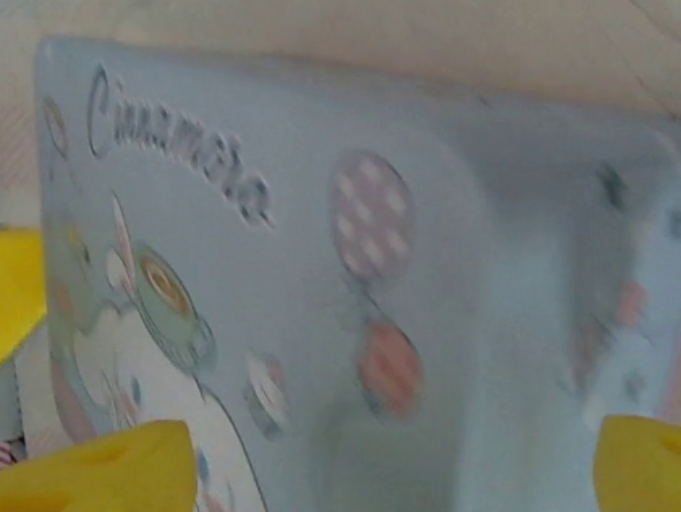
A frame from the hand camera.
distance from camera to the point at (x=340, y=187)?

It's 0.090 m away.

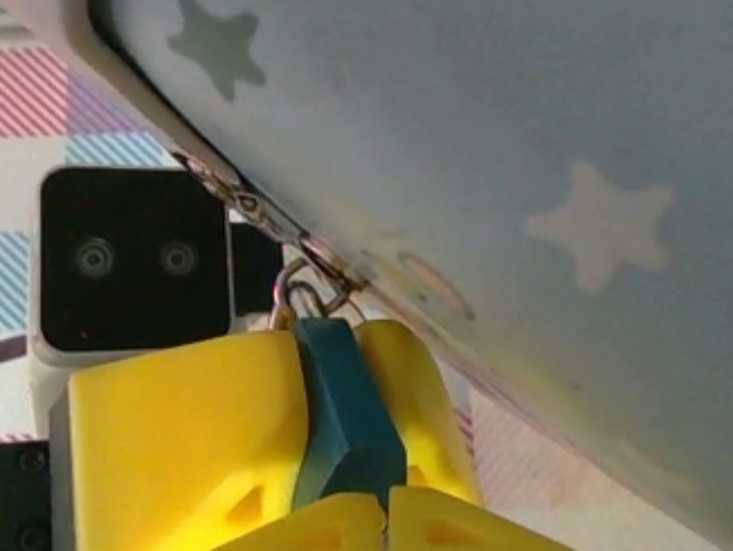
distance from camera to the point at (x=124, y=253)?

It's 0.197 m away.

